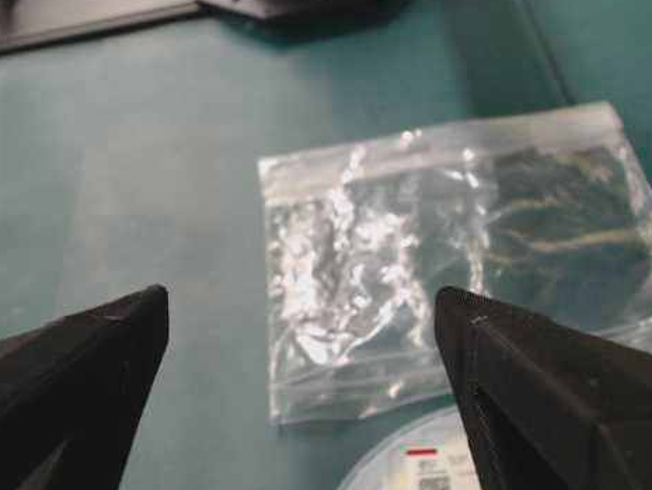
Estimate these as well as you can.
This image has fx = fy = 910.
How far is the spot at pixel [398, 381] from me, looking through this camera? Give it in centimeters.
approximately 45.6 centimeters
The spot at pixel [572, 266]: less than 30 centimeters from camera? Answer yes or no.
no
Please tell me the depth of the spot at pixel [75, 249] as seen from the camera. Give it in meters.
approximately 0.570 meters
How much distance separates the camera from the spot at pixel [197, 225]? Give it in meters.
approximately 0.567 meters
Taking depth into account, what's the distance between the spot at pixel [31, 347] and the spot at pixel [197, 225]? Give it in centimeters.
approximately 46.0 centimeters
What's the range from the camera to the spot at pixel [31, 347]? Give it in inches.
approximately 4.3 inches
